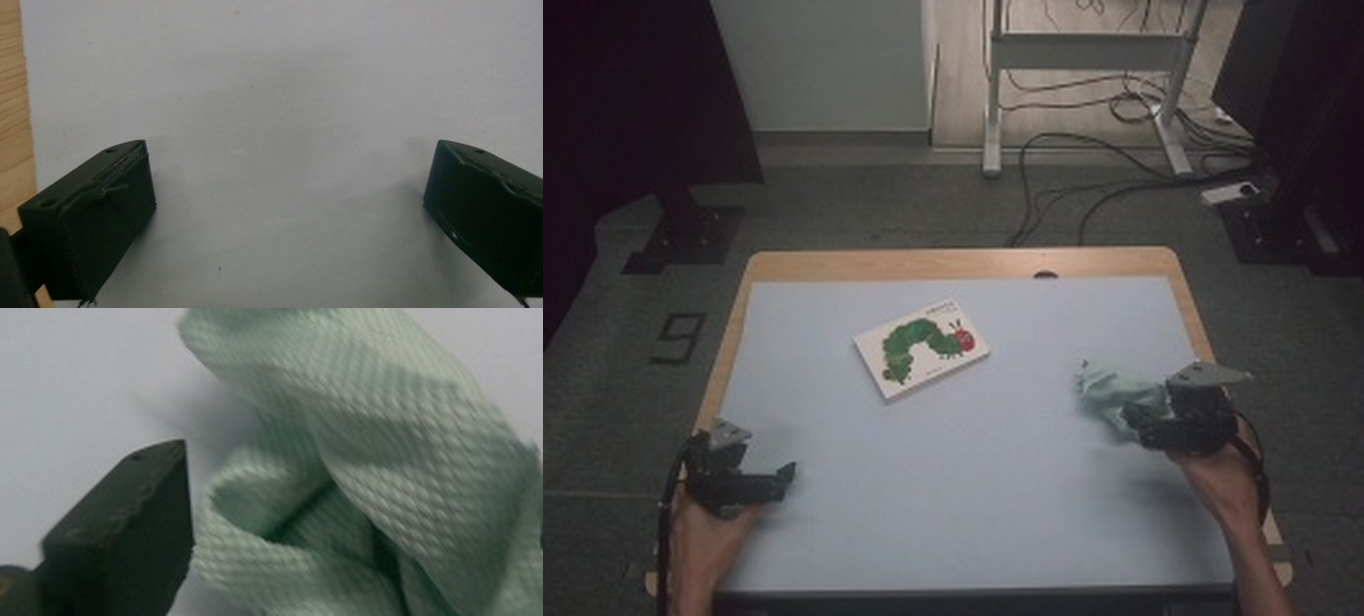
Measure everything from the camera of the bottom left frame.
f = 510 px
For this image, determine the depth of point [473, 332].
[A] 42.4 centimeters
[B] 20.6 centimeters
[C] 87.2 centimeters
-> [B]
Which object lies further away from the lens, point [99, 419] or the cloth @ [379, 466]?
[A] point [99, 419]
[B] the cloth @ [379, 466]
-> [A]
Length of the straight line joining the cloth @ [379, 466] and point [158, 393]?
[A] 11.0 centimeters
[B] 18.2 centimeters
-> [A]
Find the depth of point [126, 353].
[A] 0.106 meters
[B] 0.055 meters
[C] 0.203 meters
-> [C]
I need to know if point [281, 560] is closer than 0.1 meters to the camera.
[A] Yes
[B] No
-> [B]
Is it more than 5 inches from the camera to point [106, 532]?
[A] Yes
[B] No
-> [B]
